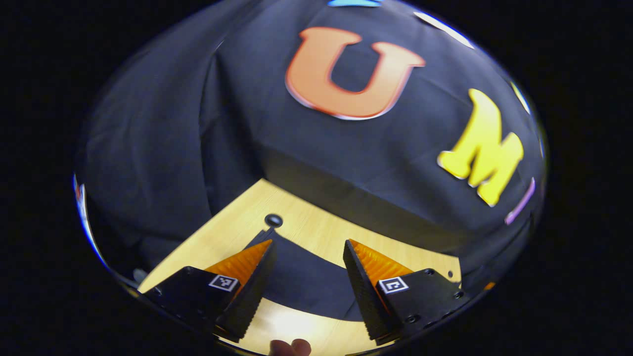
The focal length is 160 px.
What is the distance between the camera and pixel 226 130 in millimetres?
520

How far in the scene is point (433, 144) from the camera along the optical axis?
0.323 meters

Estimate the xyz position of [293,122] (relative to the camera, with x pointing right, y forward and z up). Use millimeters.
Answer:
(-63, 425, 189)

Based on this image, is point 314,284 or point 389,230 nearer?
point 314,284

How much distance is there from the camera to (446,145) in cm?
30.8

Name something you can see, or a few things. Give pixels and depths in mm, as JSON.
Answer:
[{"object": "table", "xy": [316, 232], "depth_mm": 483}]

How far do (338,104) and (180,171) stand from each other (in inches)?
26.67

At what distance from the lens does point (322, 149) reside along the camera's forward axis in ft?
1.449

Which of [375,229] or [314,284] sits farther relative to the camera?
[375,229]

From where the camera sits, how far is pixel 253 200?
502 millimetres

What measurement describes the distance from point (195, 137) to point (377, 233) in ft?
2.786

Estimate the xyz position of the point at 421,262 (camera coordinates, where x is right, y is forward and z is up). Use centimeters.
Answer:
(45.1, 47.0, -39.3)

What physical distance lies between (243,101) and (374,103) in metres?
0.408

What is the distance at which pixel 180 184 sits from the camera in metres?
0.521

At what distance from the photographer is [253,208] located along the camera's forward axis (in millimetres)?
476

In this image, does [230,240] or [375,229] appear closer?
[230,240]

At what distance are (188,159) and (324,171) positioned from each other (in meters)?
0.567

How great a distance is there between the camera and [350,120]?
1.225 feet
